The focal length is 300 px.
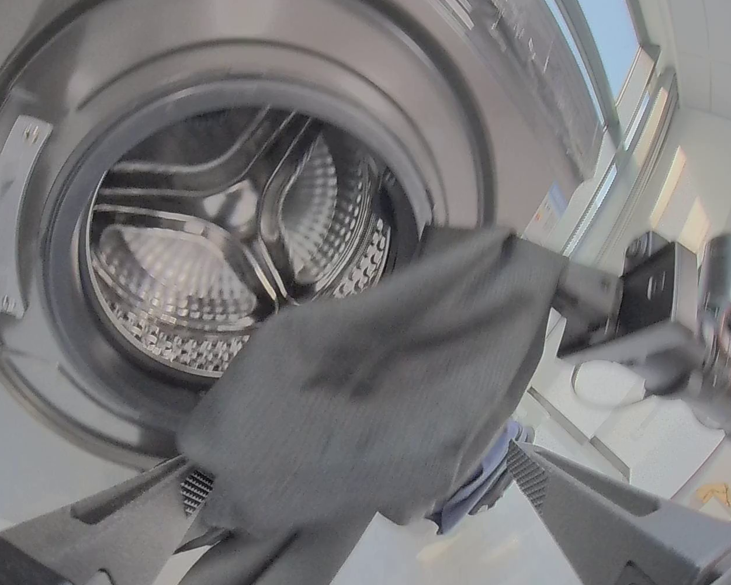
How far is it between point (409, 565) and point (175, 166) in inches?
34.60

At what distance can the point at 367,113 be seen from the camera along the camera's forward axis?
188 millimetres

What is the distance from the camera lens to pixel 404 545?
56.7cm

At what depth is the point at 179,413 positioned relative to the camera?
0.804 feet

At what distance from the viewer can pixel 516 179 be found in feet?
0.906

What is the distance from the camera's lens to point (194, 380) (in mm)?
298

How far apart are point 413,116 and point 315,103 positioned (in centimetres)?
8.0

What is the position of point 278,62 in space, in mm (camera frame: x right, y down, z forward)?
(-51, -137, 150)

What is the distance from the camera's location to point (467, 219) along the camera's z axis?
28.4cm

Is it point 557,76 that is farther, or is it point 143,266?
point 143,266

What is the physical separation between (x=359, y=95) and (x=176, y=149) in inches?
13.11

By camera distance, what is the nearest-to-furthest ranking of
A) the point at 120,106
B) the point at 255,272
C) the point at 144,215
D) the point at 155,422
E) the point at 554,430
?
1. the point at 120,106
2. the point at 155,422
3. the point at 144,215
4. the point at 255,272
5. the point at 554,430

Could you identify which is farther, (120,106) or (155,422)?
(155,422)

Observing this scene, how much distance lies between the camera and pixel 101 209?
0.351 m

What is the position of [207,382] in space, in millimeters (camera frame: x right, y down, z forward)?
(-180, 102, 311)

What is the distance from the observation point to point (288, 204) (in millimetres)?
485

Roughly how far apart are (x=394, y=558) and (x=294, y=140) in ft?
2.760

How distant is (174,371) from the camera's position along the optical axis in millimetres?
284

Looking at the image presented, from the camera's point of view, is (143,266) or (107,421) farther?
(143,266)

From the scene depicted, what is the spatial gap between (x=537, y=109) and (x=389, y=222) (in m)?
0.185

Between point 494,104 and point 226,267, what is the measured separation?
454mm

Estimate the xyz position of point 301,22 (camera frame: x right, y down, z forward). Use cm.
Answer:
(-3.8, -16.3, 14.3)

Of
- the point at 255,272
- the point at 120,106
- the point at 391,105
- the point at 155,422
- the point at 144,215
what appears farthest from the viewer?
the point at 255,272
